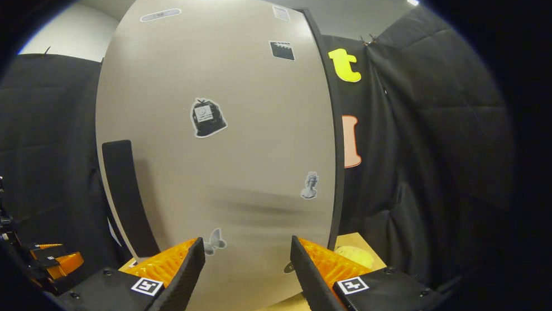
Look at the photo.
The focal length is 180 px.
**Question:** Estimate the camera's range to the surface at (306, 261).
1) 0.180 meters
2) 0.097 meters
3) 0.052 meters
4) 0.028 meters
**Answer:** 2)

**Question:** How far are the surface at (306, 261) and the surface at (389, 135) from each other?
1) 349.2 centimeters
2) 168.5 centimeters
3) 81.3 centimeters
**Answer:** 3)

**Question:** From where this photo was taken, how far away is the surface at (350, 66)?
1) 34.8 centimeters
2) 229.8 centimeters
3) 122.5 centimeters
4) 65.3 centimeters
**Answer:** 4)

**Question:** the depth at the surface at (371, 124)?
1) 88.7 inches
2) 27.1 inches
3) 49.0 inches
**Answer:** 2)

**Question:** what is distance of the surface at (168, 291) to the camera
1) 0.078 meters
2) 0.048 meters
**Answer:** 2)

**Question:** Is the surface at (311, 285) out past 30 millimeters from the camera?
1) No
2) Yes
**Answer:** 2)

